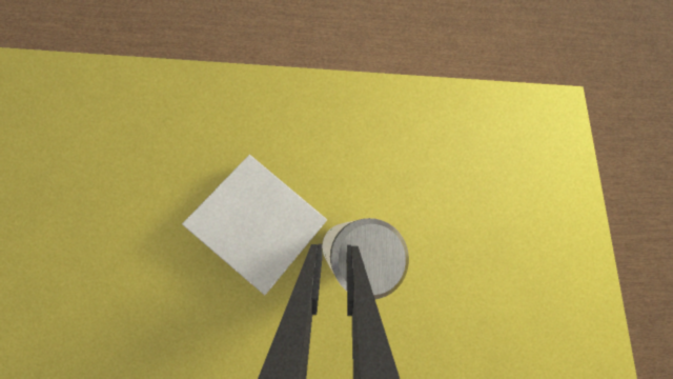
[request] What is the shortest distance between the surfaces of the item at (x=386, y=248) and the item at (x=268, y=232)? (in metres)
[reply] roughly 0.01 m
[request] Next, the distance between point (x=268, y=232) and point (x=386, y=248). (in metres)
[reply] roughly 0.14 m
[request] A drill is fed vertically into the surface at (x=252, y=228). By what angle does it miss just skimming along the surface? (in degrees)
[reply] roughly 90°
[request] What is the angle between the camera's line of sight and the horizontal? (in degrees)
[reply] roughly 79°
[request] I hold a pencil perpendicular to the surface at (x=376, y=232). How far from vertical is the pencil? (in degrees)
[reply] roughly 0°
